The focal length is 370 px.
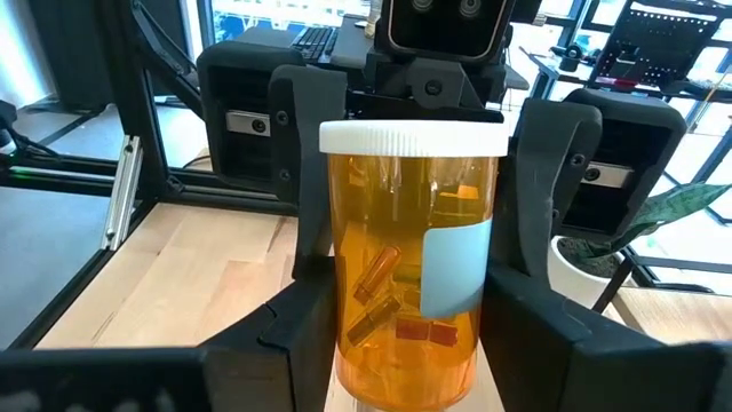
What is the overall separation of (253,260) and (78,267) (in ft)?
0.662

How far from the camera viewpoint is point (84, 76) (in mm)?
2379

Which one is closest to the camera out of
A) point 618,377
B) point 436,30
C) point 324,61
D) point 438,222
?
point 618,377

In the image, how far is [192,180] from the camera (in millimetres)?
587

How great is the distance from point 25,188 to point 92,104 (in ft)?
8.095

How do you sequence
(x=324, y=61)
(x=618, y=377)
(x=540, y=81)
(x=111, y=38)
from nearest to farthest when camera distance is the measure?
1. (x=618, y=377)
2. (x=111, y=38)
3. (x=324, y=61)
4. (x=540, y=81)

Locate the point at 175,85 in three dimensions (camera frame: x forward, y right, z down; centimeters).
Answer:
(46.1, -24.7, -15.1)

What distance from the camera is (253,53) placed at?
14.0cm

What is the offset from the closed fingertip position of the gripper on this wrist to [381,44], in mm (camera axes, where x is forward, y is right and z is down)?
(42, -7, -85)

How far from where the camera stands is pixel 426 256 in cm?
8.2

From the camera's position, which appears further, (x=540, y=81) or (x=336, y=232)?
(x=540, y=81)

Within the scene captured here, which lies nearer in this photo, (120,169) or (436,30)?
(436,30)

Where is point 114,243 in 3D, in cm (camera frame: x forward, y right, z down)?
(47.1, -33.1, 4.7)

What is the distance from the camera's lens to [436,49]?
0.490ft

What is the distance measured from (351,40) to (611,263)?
785mm

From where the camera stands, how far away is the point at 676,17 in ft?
5.840

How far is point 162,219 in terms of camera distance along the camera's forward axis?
53.0 cm

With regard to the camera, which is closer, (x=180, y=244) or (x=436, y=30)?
(x=436, y=30)

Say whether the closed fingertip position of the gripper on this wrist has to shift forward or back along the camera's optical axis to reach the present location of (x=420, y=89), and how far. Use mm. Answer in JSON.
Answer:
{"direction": "forward", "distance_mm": 33}

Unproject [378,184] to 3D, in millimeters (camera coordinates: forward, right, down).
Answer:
(81, 1, -5)

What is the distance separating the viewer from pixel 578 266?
17.69 inches

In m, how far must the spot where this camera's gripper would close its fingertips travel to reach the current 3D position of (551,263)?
0.424

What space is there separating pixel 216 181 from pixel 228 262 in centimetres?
17.0

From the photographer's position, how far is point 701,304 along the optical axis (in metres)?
0.308

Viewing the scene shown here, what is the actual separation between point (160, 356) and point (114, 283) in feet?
1.603

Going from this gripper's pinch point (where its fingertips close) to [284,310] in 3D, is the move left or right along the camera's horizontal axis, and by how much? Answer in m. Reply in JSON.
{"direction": "left", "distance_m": 0.027}

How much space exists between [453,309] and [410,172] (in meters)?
0.034
